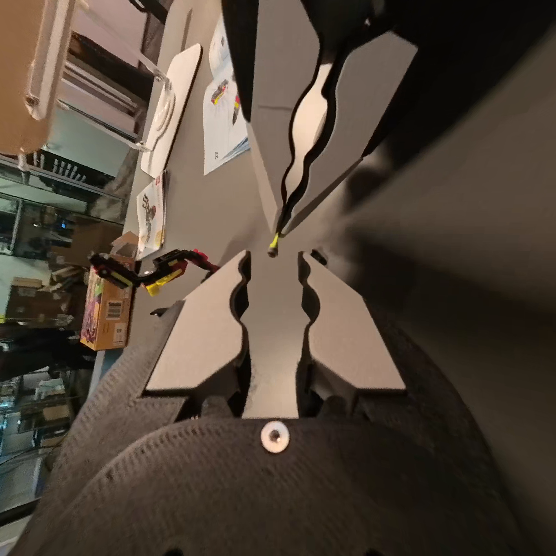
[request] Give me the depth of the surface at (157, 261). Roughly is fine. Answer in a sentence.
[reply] The distance from the camera to the surface at (157, 261) comes out to 21 cm.
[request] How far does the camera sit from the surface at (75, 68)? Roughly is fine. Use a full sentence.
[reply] In this image, the depth of the surface at (75, 68) is roughly 325 cm.
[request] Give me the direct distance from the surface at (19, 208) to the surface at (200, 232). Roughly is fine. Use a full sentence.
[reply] The actual distance between the surface at (19, 208) and the surface at (200, 232) is close to 654 cm.
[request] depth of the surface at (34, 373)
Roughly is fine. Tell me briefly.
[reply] The depth at the surface at (34, 373) is 393 cm.
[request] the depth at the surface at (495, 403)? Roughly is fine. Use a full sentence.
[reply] Looking through the camera, the surface at (495, 403) is about 10 cm away.
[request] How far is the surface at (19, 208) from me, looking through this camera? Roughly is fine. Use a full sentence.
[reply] The z-distance from the camera to the surface at (19, 208) is 447 cm.
